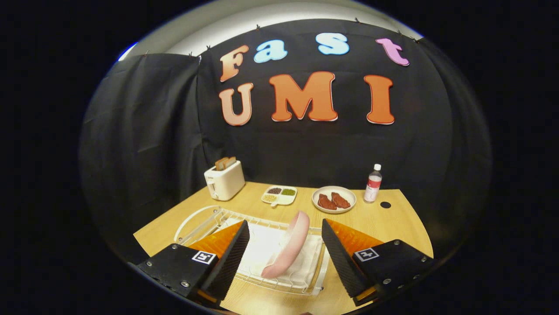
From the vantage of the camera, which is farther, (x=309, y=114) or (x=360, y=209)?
(x=309, y=114)

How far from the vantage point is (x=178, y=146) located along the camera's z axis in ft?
2.662

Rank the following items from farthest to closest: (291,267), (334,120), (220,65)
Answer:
1. (220,65)
2. (334,120)
3. (291,267)

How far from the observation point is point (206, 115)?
893 millimetres

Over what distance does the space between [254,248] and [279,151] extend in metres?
0.579

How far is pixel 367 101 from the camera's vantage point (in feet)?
1.750

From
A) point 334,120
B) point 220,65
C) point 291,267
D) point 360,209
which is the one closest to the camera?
point 291,267

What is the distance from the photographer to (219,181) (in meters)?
0.553

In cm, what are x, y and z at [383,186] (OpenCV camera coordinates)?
(54.7, 14.7, 63.8)

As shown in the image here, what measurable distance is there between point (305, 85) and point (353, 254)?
74.8 cm

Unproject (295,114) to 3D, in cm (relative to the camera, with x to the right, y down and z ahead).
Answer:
(6.0, -28.2, 68.5)

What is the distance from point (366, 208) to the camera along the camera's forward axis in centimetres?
48.0

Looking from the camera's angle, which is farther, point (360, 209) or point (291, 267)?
point (360, 209)

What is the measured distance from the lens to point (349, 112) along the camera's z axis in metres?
0.587

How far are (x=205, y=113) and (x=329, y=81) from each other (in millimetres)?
865

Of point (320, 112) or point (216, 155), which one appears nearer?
point (320, 112)

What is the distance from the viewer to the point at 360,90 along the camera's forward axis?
1.725 ft

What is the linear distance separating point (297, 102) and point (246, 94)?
0.318 m

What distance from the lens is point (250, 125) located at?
797 mm

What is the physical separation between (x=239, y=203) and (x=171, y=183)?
2.112ft

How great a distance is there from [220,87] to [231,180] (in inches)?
28.56

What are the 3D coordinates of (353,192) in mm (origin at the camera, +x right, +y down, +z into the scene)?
(328, 160, 607)

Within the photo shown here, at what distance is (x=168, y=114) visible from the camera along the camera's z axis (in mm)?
690
